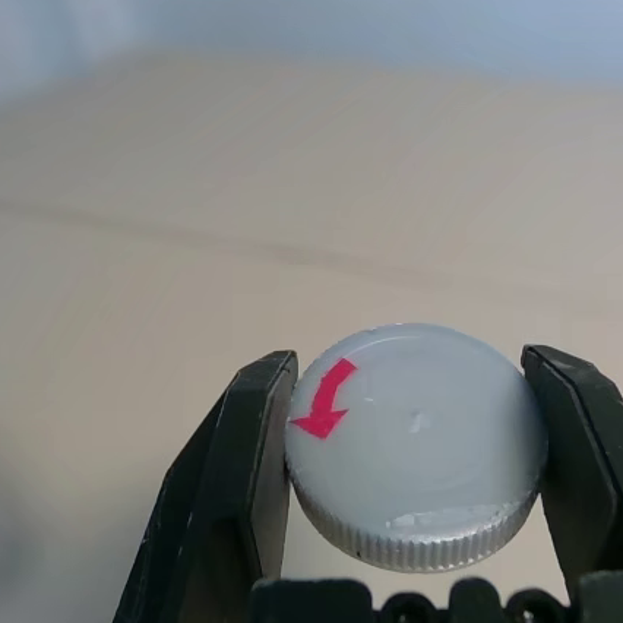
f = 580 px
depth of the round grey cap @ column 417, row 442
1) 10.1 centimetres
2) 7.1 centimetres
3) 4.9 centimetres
1
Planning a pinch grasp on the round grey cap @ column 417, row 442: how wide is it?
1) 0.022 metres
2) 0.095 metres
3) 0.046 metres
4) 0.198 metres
3
